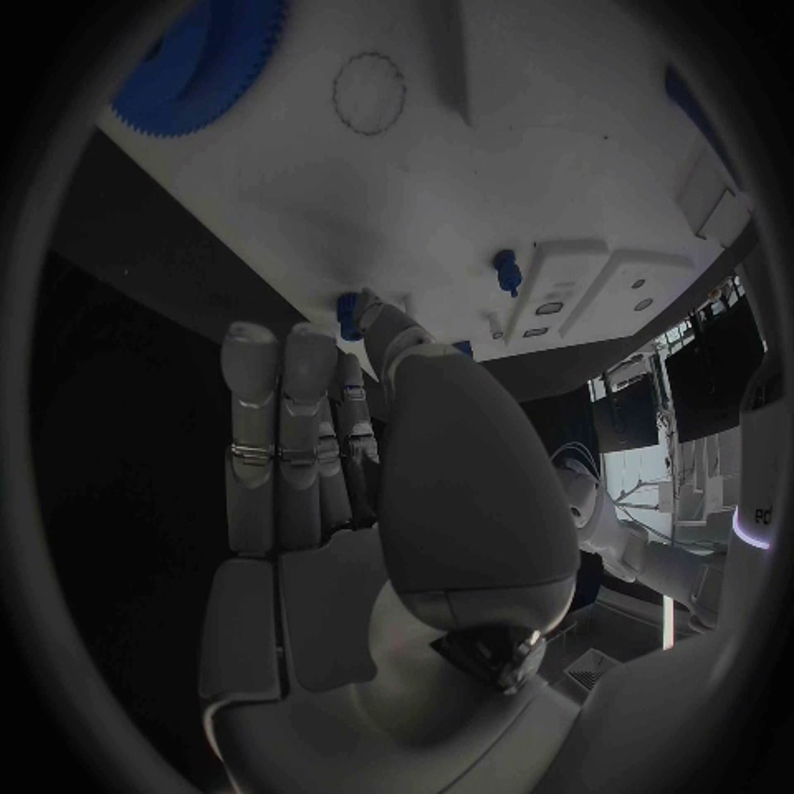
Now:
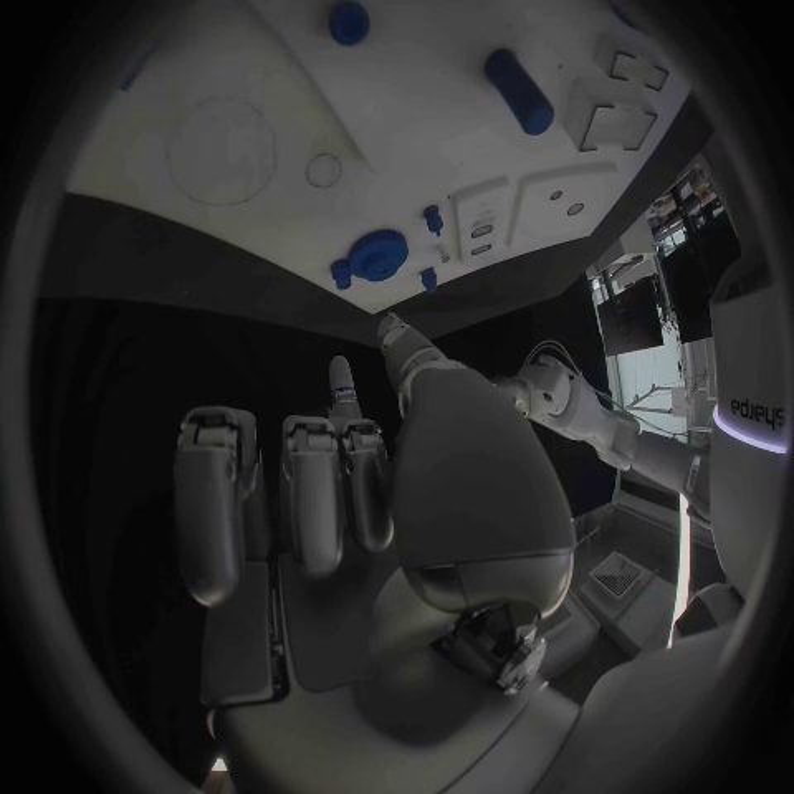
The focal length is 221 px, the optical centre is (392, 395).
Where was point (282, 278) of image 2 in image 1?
[260, 296]
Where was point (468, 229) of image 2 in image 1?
[538, 300]
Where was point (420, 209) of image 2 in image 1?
[493, 250]
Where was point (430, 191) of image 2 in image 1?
[520, 225]
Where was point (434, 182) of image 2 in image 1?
[528, 212]
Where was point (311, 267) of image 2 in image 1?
[307, 290]
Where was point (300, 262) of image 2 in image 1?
[290, 276]
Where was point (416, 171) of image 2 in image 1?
[515, 177]
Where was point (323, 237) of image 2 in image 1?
[335, 242]
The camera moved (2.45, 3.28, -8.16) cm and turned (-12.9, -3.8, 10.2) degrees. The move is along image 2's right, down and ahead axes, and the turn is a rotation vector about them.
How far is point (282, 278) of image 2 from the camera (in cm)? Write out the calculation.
Match in image 1: (260, 296)
Lens distortion: too large to triangulate
Estimated depth ≈ 20.1 cm
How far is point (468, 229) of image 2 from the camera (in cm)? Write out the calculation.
Match in image 1: (538, 300)
Lens distortion: too large to triangulate
Estimated depth ≈ 19.5 cm
